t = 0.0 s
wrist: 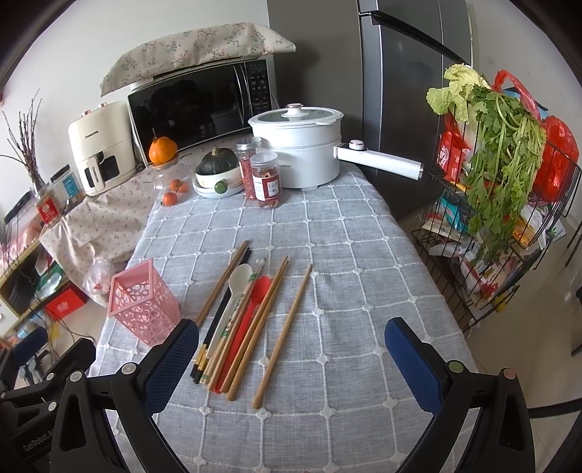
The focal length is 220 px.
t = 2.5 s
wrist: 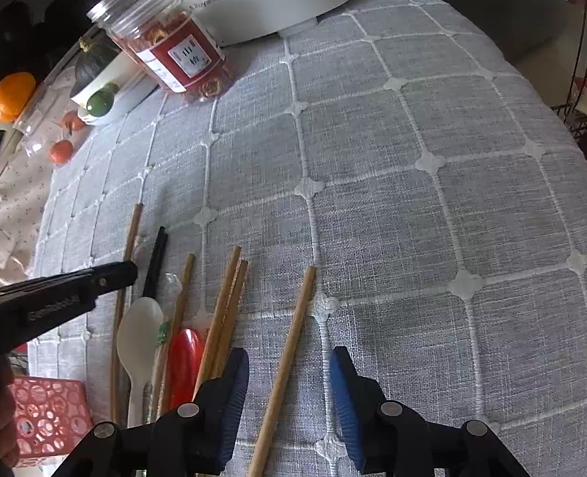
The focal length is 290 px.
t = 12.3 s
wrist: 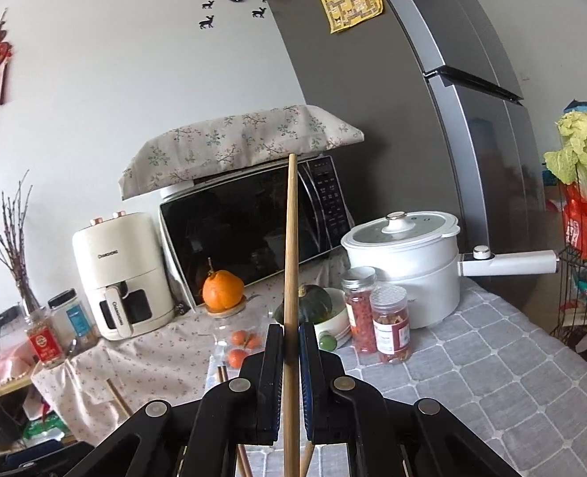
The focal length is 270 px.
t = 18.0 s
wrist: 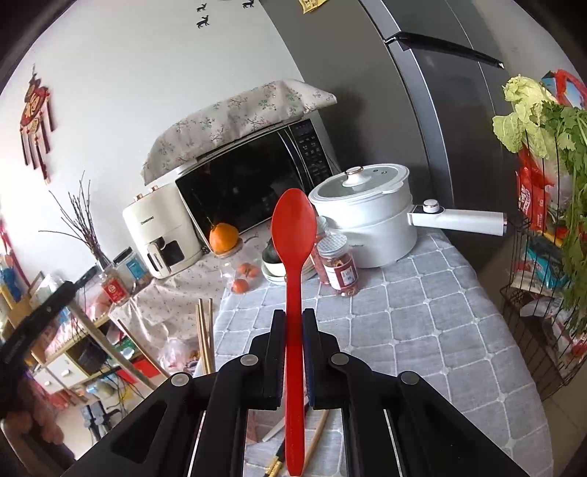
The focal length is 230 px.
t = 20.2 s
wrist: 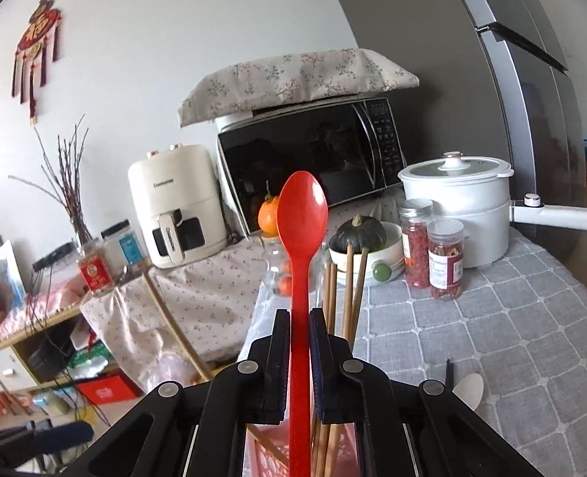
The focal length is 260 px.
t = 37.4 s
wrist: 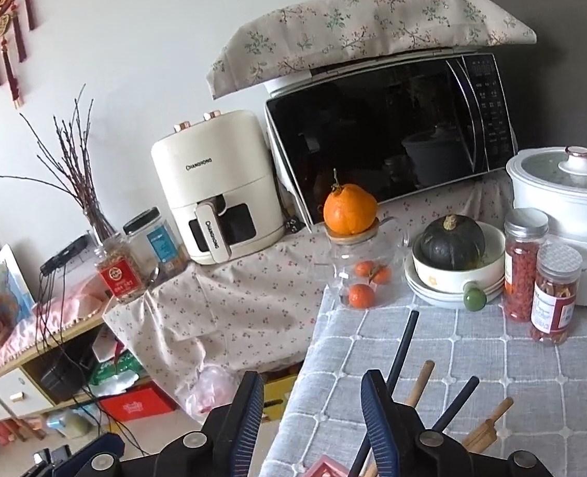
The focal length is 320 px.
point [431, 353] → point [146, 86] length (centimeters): 90.2
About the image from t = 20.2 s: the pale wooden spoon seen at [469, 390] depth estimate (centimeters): 18.8
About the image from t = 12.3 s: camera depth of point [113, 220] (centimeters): 52.9
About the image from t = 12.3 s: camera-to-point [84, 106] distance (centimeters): 66.1
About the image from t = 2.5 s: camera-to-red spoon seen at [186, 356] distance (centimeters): 14.5
